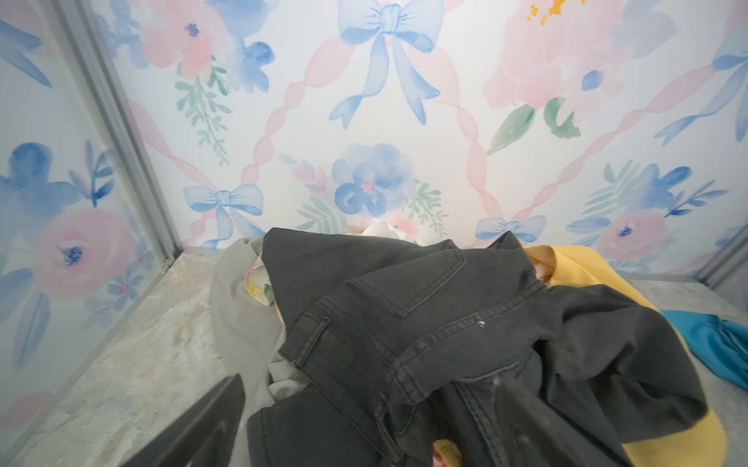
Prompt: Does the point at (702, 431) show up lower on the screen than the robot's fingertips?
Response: yes

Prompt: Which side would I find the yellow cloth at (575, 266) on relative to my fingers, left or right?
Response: right

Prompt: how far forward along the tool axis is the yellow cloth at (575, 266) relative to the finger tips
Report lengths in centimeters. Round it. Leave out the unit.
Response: 23

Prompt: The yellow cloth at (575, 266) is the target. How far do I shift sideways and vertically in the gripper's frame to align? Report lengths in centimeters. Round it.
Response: 28 to the right, 10 down

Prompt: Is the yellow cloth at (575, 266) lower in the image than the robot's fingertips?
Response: no

